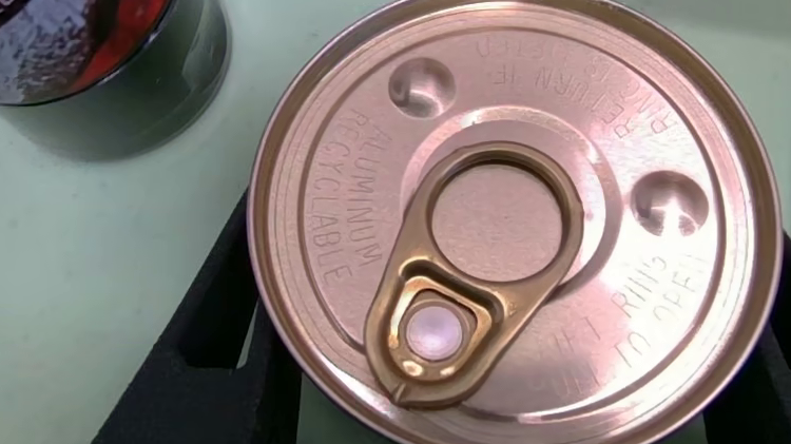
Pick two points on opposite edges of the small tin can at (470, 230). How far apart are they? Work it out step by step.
True span ~ 6.7 cm
Edges: (251, 251), (777, 201)
Apparent span = sqrt((777 - 251)**2 + (251 - 201)**2) = 528 px
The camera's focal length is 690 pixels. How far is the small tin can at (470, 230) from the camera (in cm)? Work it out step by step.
Depth = focal length * true span / apparent span = 690 * 6.7 / 528 = 8.8 cm
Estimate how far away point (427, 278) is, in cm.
8.3
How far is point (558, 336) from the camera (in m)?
0.081
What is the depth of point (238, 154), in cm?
13.6
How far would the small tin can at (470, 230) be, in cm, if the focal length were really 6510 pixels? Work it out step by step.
Depth = focal length * true span / apparent span = 6510 * 6.7 / 528 = 82.6 cm
